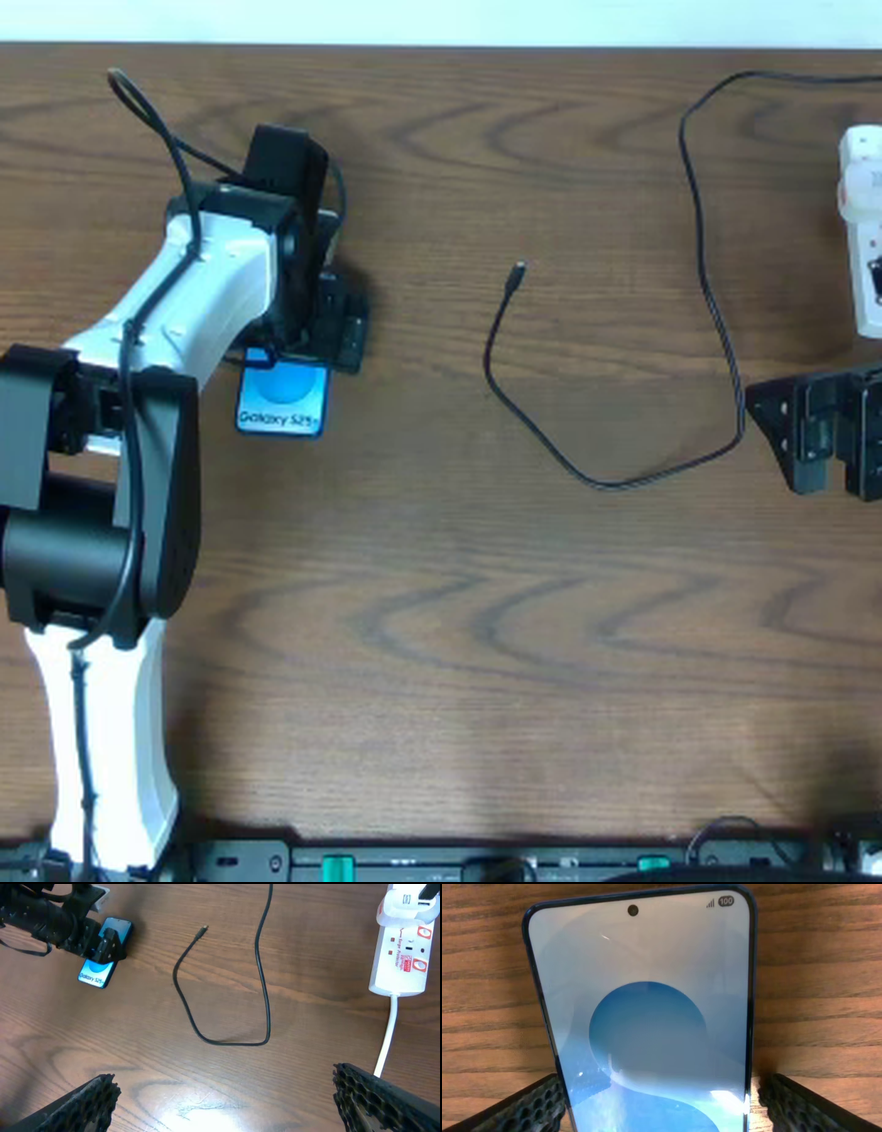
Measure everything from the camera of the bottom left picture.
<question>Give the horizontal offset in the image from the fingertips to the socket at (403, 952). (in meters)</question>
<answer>About 0.272 meters to the right.</answer>
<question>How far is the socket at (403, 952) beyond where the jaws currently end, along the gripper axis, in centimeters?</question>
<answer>26.1 centimeters in the pointing direction.</answer>
